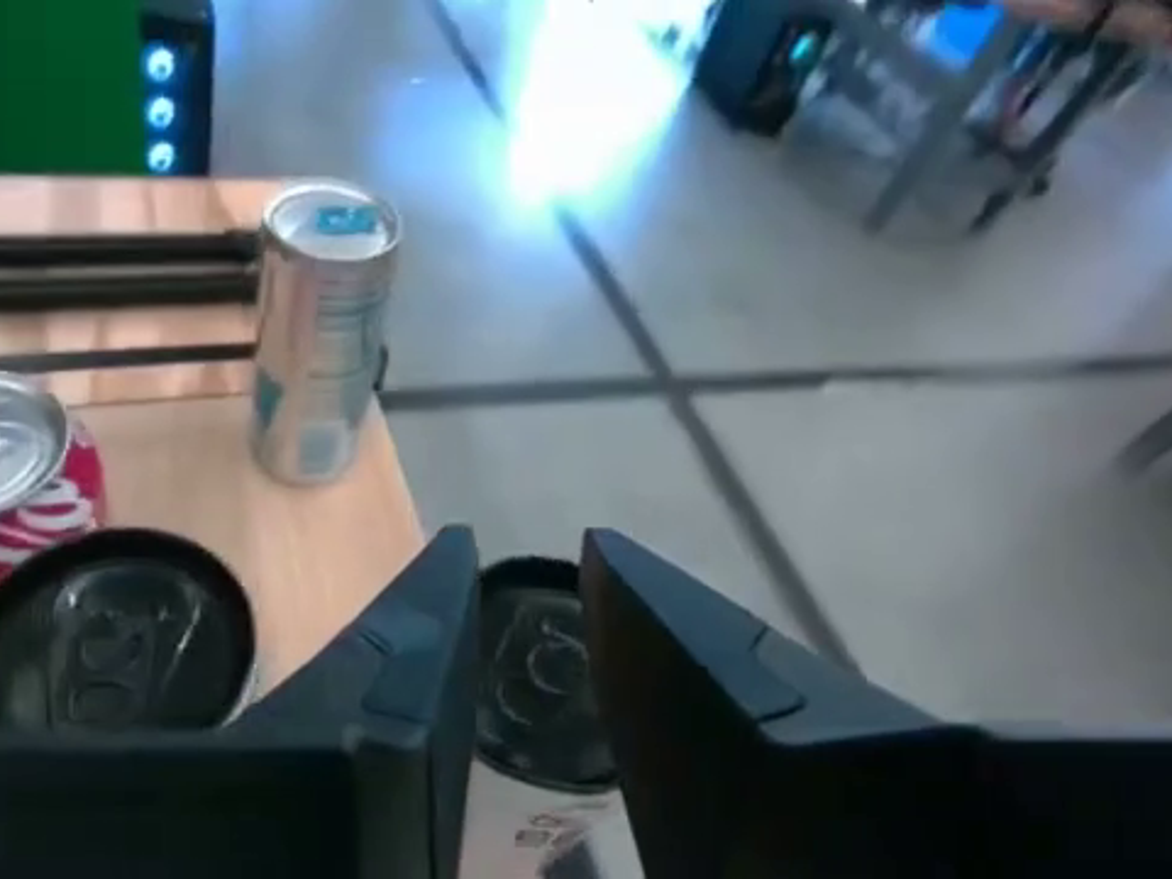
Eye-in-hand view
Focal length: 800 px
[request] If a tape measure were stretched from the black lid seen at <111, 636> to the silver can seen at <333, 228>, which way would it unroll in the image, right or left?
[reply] Right.
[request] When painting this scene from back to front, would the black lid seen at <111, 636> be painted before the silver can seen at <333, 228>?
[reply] No.
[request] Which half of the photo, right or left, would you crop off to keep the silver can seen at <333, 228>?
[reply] Right.
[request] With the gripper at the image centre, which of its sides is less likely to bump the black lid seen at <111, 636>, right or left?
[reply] Right.
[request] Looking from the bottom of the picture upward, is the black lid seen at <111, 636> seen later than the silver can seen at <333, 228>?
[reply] No.
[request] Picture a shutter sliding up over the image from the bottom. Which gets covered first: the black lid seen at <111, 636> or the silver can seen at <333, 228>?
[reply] The black lid.
